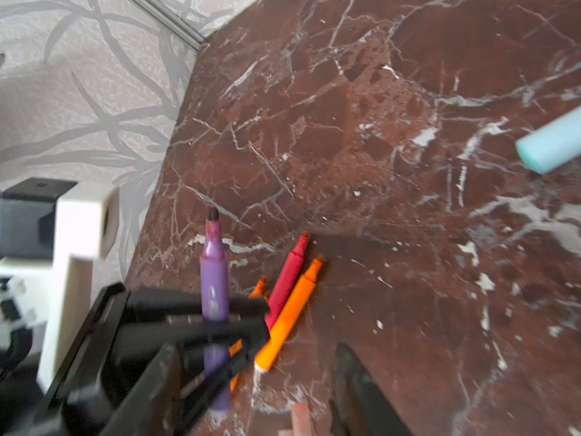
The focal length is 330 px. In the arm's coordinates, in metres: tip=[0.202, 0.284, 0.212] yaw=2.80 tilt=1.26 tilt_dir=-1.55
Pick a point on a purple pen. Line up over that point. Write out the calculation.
Purple pen: pixel (215, 276)
Where the gripper would land: (485, 392)
Error right in the image ≈ -0.061 m
Error up in the image ≈ 0.047 m
Image right, in the arm's axes = (cos(yaw), sin(yaw)) = (cos(2.80), sin(2.80)) = (-0.942, 0.335)
Image up, in the arm's axes = (-sin(yaw), cos(yaw)) = (-0.335, -0.942)
Move = error right × image right + error up × image up = -0.061 × (-0.942, 0.335) + 0.047 × (-0.335, -0.942) = (0.042, -0.065) m
Target = tip + move = (0.202, 0.284) + (0.042, -0.065) = (0.244, 0.219) m
Length of the move = √(0.042² + (-0.065)²) = 0.077 m
Lined up already (within 0.02 m)? 0.077 ≥ 0.02, so no
